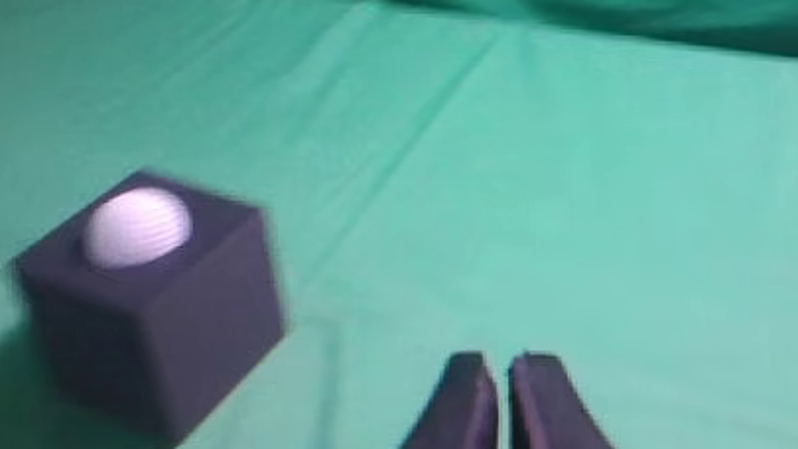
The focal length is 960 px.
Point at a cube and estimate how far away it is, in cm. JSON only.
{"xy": [156, 306], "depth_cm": 40.6}
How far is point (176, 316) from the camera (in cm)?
41.9
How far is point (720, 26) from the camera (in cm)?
75.7
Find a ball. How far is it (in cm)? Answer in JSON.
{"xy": [136, 231], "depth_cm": 43.1}
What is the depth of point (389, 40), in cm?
77.4
